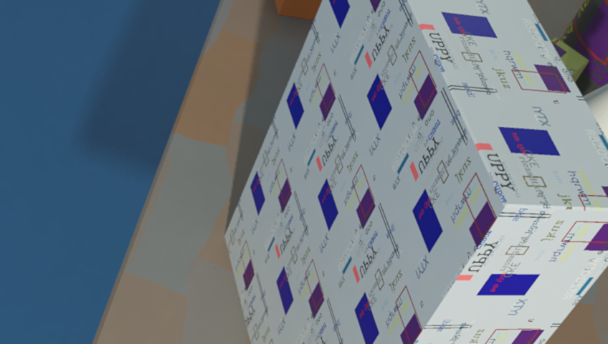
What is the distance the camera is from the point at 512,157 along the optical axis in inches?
13.79

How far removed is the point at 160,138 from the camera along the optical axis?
1576 mm

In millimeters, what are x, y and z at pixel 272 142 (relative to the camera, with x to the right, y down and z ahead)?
(-15, -14, 516)

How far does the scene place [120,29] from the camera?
171.9 cm

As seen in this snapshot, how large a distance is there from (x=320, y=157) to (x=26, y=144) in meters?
1.093

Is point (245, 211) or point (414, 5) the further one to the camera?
point (245, 211)

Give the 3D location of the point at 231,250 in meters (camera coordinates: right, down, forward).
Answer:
(-0.038, 0.041, 0.564)

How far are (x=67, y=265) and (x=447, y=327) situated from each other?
3.434 feet

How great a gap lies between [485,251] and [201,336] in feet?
0.707

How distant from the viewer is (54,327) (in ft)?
4.244

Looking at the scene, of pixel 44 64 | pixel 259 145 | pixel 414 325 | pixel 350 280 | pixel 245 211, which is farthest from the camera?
pixel 44 64

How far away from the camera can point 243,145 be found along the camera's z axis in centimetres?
63.1

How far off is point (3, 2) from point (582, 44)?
3.870 ft

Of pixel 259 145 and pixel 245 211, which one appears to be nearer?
pixel 245 211

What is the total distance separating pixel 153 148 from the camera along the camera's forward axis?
155.7cm

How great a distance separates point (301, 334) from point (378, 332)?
7.4cm

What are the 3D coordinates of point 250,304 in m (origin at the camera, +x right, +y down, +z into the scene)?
(-0.026, 0.066, 0.535)

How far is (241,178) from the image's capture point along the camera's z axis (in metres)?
0.612

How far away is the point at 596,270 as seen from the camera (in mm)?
374

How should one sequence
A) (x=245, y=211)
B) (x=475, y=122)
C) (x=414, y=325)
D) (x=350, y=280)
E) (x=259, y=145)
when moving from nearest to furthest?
(x=475, y=122) < (x=414, y=325) < (x=350, y=280) < (x=245, y=211) < (x=259, y=145)

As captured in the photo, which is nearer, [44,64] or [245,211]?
[245,211]

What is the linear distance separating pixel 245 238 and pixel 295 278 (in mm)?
68

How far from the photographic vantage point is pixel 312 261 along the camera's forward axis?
0.467 m
